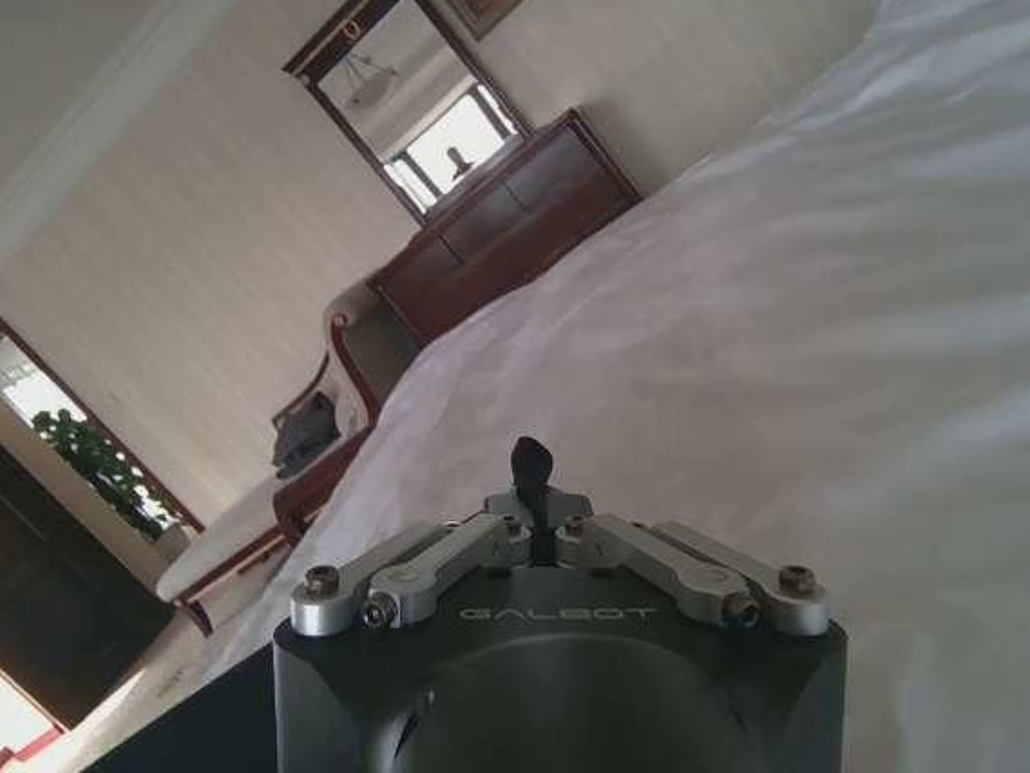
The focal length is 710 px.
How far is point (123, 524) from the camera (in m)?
4.77
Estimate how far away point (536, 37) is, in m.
3.15
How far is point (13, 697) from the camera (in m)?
3.83
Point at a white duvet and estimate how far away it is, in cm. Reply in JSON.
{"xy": [815, 361], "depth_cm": 42.8}
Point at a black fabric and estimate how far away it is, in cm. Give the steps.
Location: (308, 433)
Opposite edges: (273, 459), (334, 410)
Apparent size = √((334 - 273)² + (459 - 410)²) = 78 px
True size ≈ 39.2 cm
Depth = focal length × true size / apparent size = 710 × 39.2 / 78 = 356.8 cm
